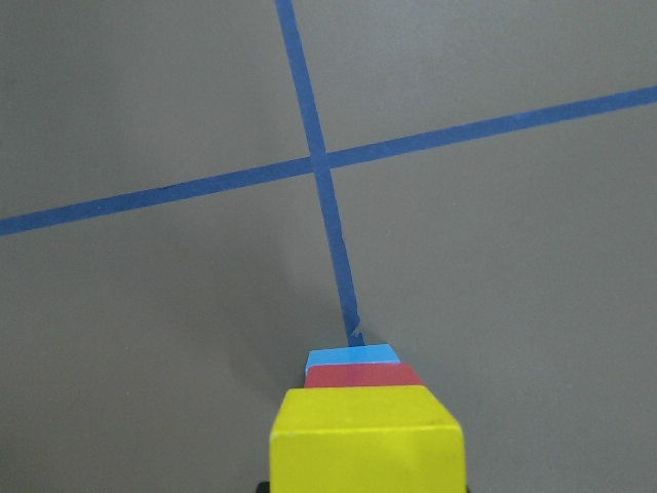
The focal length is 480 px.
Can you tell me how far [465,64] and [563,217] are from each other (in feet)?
0.362

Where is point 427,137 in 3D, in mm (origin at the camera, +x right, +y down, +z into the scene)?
(60, -68, 290)

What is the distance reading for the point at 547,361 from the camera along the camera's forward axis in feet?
0.941

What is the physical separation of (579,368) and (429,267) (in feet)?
0.356

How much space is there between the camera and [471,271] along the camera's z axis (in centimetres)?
28.8

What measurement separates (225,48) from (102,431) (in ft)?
0.800

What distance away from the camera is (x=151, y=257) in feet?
0.947

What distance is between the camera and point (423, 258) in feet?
0.946

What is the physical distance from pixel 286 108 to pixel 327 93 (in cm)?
2.7

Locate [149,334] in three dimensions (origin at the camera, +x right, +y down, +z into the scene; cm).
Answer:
(-10.8, 5.2, 28.8)

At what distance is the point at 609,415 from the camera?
0.286 m

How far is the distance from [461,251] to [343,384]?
12.9 cm

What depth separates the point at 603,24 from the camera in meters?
0.291

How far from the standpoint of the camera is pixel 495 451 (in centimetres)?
28.6

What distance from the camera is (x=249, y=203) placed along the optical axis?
289 mm

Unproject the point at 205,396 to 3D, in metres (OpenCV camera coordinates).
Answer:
(-0.074, 0.089, 0.287)

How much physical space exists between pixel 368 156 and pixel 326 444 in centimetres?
19.1

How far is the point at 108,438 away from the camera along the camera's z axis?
28.6 cm
